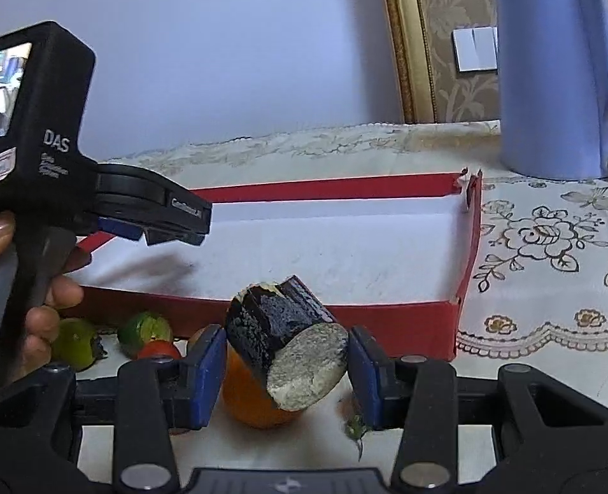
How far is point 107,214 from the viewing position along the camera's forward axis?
0.213 meters

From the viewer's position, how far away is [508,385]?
0.268ft

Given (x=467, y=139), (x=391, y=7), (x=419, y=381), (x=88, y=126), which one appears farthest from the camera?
(x=88, y=126)

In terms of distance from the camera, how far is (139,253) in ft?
1.413

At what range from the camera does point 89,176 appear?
19.6 centimetres

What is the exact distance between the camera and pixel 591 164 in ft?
1.301

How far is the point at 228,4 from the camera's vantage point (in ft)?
3.291

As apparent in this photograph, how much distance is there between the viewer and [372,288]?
304mm

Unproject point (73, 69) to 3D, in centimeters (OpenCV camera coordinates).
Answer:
(-10.1, -7.7, 18.0)

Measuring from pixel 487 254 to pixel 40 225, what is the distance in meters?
0.277

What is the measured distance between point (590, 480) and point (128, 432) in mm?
68

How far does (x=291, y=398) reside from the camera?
12.9 cm

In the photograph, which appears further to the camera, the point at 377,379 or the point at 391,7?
the point at 391,7

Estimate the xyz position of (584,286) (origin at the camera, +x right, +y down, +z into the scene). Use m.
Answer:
(0.171, 0.026, 0.253)

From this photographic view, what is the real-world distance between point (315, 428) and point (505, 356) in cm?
10.0

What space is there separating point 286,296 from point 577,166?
0.389 m

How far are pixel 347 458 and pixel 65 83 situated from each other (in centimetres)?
19.7

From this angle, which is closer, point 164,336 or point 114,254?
point 164,336

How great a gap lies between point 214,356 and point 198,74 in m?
1.094

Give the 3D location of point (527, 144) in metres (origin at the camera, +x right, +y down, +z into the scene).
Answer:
(0.224, -0.100, 0.431)

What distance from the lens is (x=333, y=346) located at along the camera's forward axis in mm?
130

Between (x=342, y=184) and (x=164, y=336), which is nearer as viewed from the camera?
(x=164, y=336)

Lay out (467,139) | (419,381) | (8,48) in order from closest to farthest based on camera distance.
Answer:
(419,381) < (8,48) < (467,139)
